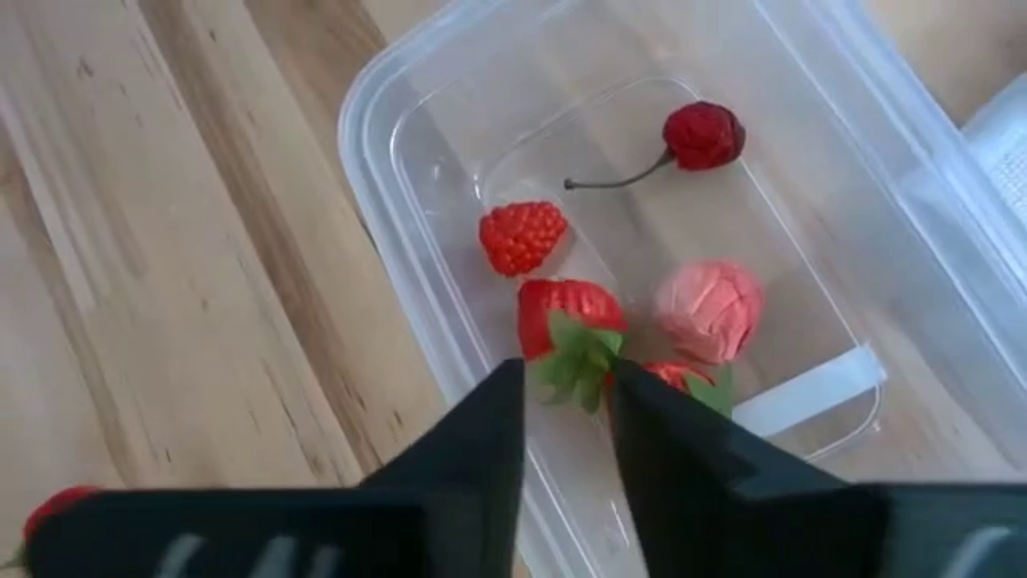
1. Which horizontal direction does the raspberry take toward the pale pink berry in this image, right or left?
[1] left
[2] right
2
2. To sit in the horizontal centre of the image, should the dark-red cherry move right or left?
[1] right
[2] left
2
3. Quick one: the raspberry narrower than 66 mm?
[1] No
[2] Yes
2
